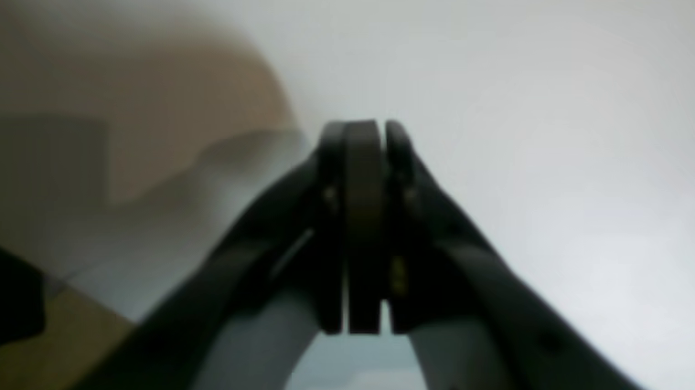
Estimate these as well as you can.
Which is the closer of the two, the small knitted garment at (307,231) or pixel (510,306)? I don't see any small knitted garment in this image.
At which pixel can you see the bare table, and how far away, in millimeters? (587,75), 145 mm
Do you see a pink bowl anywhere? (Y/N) N
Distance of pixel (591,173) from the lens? Roughly 147 mm
